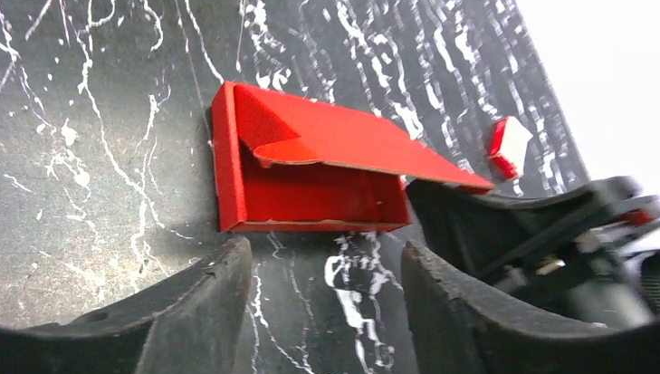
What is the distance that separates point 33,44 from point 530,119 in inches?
21.11

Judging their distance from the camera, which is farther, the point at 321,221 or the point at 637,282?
the point at 321,221

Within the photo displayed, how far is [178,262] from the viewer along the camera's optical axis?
0.638 ft

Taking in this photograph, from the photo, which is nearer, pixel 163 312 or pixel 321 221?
pixel 163 312

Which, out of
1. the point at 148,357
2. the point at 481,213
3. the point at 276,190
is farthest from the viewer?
the point at 276,190

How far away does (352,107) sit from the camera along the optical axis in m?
0.315

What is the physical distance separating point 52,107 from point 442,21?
0.417m

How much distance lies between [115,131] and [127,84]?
29 millimetres

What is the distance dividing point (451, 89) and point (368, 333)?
0.936 ft

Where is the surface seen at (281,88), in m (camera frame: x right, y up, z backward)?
(-0.034, 0.069, -0.275)

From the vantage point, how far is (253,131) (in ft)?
0.686

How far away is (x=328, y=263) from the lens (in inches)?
9.80

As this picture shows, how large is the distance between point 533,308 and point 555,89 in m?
0.662

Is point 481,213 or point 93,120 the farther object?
point 481,213

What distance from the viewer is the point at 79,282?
0.546 feet

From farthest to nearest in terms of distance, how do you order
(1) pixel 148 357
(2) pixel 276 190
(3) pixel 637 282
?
(2) pixel 276 190 → (3) pixel 637 282 → (1) pixel 148 357

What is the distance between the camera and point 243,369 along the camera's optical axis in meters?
0.195

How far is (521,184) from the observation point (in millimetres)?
450

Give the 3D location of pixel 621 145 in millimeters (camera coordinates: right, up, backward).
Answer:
(446, 64, -594)

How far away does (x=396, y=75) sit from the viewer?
0.369 meters

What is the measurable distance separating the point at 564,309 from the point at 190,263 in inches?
7.00

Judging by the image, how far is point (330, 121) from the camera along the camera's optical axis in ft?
0.746

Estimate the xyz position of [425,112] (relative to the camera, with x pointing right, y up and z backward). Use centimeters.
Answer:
(9.2, 7.1, -37.8)
